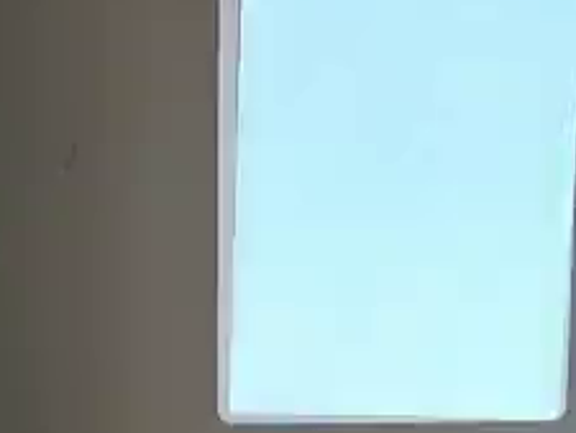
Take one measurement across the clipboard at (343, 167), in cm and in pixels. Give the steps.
True span ≈ 22.0 cm
Opposite edges: (218, 167), (574, 167)
Span in the image = 574 - 218 = 356 px
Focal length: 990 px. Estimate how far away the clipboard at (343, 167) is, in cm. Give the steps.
Distance = focal length × true span / span in the image = 990 × 22.0 / 356 = 61.2 cm
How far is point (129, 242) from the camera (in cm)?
61.3
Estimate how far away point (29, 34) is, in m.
0.600
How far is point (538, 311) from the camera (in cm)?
62.0
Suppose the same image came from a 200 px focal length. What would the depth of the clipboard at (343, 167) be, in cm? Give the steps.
Distance = focal length × true span / span in the image = 200 × 22.0 / 356 = 12.4 cm
